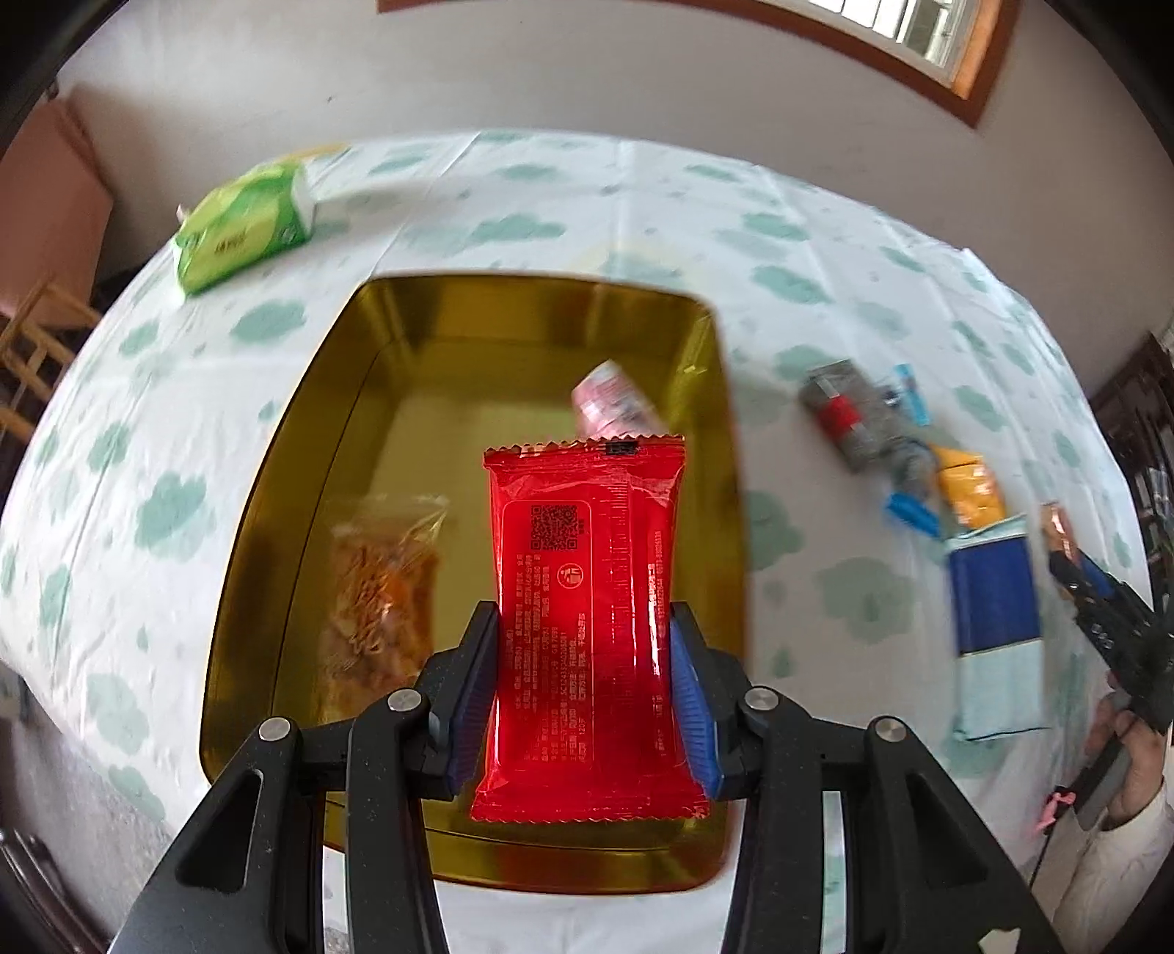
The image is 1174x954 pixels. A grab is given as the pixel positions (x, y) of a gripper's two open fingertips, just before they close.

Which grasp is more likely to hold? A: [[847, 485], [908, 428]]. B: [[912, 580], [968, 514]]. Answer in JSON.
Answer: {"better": "A", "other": "slips"}

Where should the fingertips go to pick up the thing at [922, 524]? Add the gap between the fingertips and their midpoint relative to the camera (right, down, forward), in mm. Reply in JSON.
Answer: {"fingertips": [[836, 476], [910, 426]], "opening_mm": 88, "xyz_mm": [169, -29, 220]}

